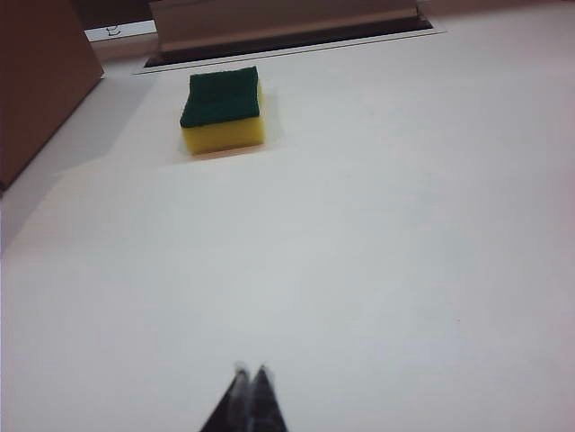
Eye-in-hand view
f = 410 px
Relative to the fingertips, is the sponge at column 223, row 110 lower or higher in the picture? Higher.
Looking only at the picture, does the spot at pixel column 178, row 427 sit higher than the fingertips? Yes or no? No.
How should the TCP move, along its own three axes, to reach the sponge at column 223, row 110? Left: 5.9 cm / down: 2.9 cm / forward: 29.3 cm.
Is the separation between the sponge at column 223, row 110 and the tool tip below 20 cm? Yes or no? No.
